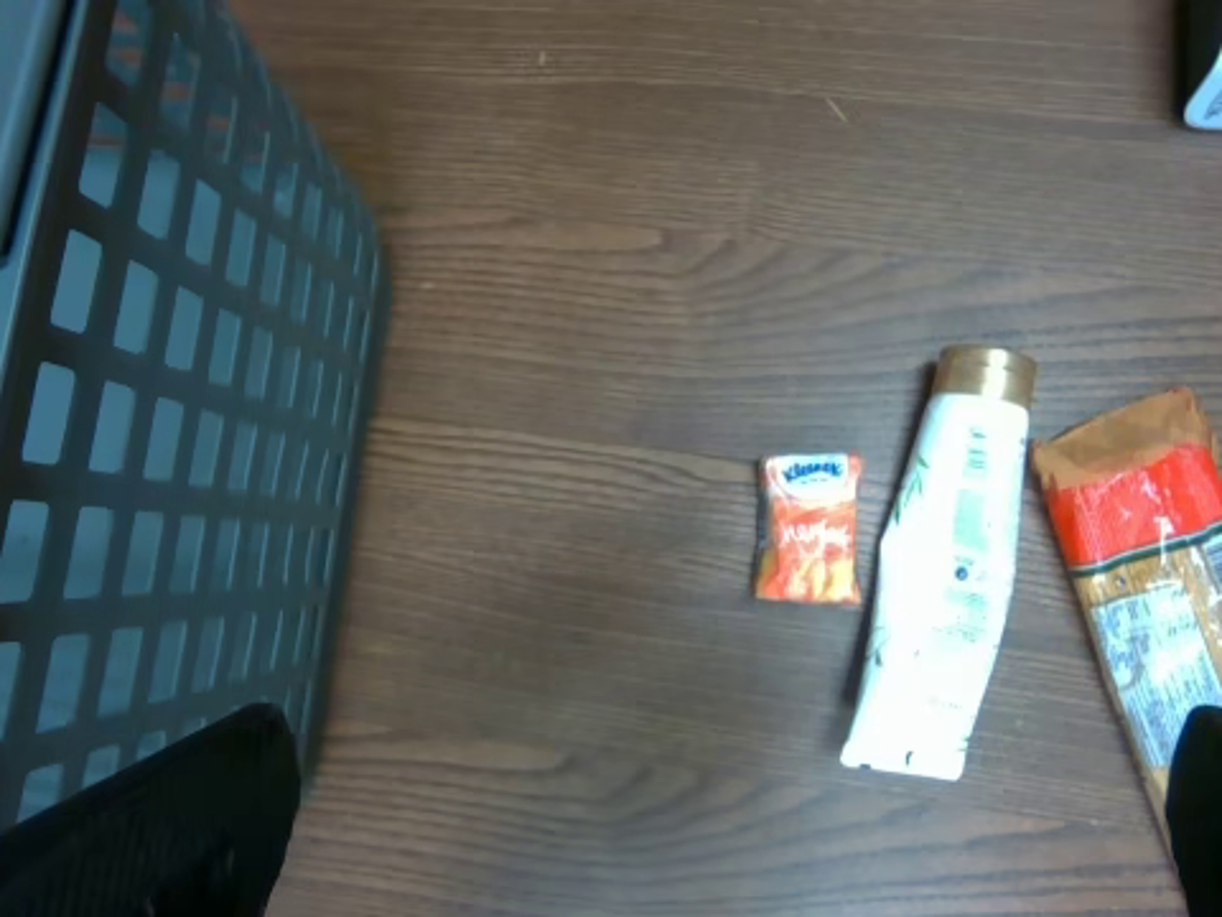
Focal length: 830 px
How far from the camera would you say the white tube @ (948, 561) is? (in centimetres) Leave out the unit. 39.6
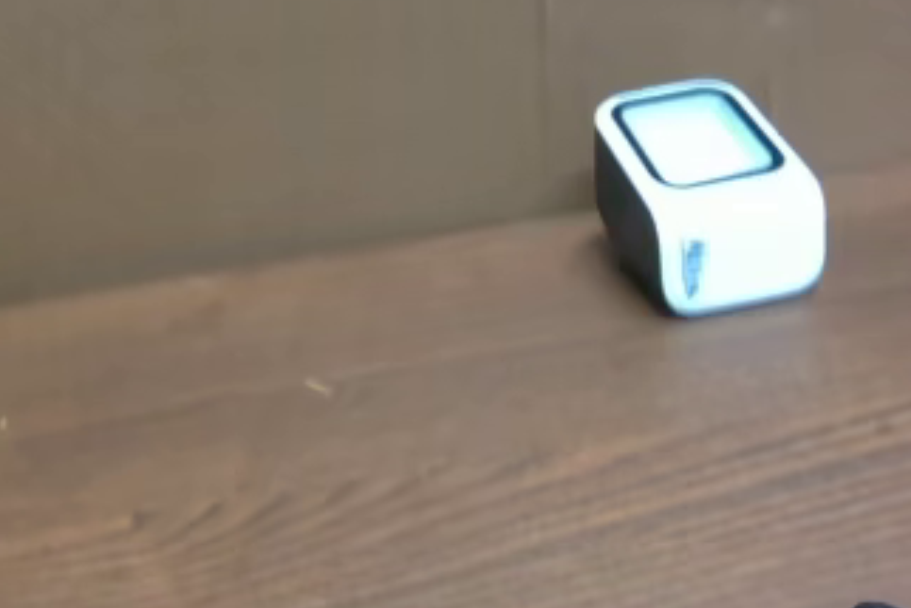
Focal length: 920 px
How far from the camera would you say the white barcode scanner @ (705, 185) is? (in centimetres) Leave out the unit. 47.1
